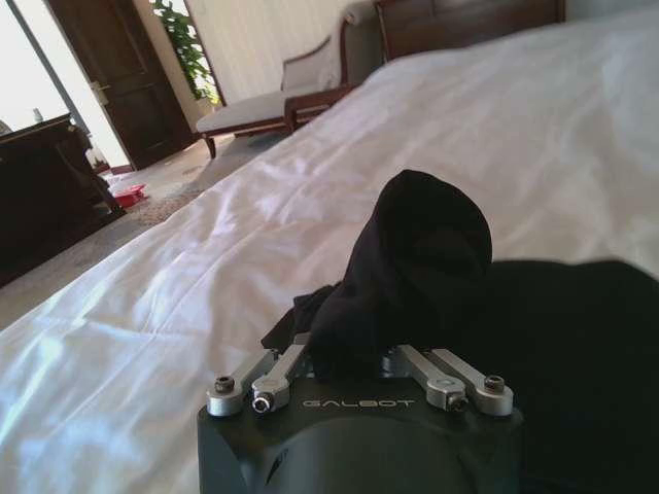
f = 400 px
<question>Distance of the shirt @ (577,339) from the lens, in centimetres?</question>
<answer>Approx. 24.4 centimetres</answer>
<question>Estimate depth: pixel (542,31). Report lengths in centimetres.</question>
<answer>Approx. 116.1 centimetres</answer>
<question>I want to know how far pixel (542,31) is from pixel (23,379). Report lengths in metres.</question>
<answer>Approx. 1.428 metres</answer>
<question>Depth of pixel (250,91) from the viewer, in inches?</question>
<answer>Approx. 164.5 inches</answer>
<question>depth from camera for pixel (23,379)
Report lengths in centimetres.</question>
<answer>Approx. 40.1 centimetres</answer>
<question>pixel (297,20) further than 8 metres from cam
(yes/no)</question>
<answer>No</answer>
